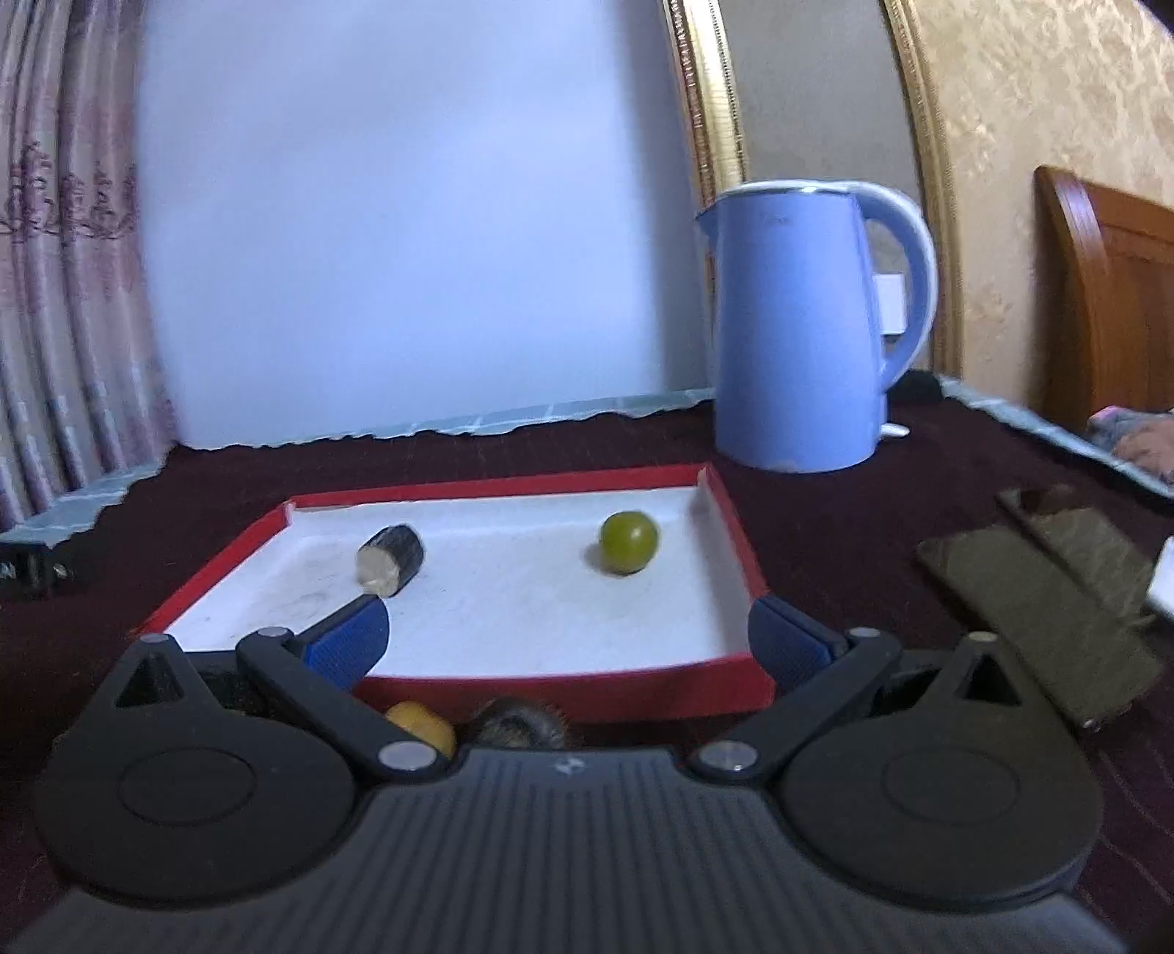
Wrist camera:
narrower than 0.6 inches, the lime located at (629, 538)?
nope
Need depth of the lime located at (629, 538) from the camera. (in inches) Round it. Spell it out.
twelve inches
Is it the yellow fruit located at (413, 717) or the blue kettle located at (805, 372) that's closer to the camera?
the yellow fruit
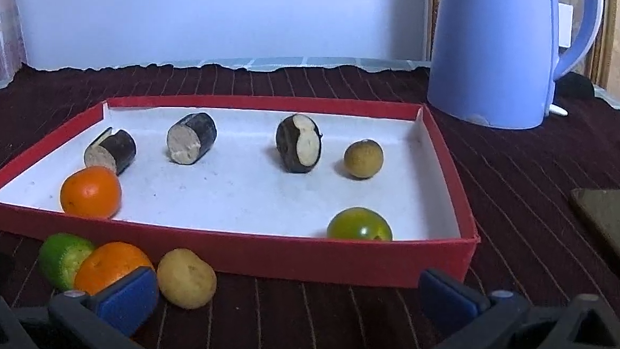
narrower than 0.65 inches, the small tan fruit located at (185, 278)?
nope
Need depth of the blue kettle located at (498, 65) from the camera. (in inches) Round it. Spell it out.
fourteen inches
